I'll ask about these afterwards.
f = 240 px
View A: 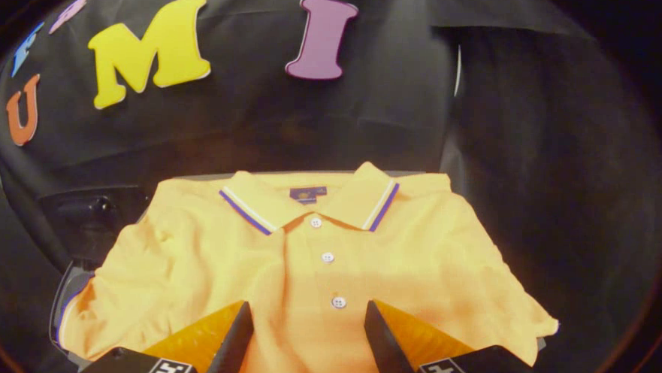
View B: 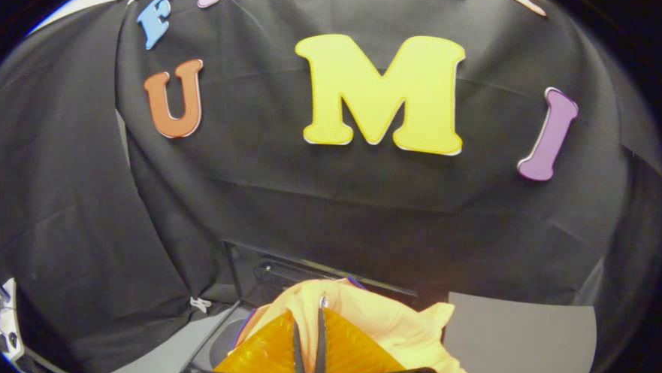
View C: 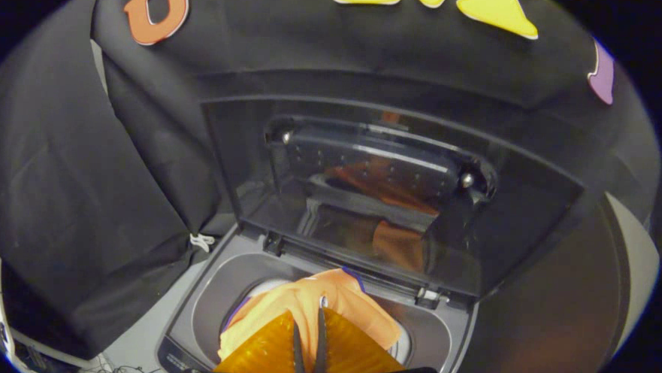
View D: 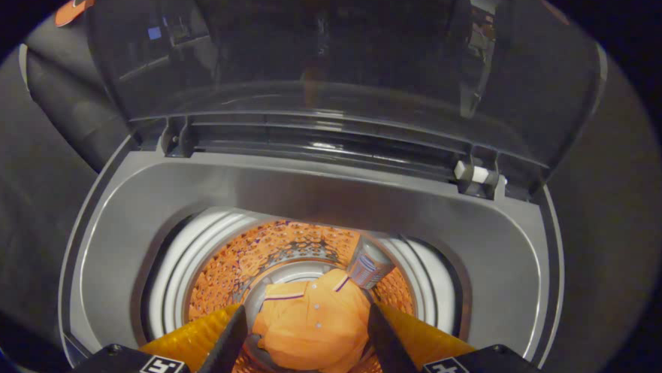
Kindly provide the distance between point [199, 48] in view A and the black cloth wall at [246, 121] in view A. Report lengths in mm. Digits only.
265
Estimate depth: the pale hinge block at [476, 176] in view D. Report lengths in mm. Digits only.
127
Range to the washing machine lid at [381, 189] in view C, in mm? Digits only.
207
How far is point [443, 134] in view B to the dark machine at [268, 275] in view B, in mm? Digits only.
487
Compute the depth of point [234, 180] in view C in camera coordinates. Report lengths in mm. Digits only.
274
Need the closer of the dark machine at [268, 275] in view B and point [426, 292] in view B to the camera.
dark machine at [268, 275] in view B
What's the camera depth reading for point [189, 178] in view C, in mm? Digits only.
869
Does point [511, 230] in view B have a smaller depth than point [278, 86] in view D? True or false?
false
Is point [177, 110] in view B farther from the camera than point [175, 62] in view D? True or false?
true
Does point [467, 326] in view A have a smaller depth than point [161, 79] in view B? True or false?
true
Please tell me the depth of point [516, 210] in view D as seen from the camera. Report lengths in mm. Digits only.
126
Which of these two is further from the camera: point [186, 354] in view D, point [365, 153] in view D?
point [365, 153] in view D
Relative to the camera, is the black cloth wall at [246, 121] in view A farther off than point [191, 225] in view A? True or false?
true
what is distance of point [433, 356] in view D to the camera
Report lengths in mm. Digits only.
71
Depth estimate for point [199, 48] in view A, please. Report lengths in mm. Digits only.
420
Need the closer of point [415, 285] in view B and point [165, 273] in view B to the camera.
point [415, 285] in view B
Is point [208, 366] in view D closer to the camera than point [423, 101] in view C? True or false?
true
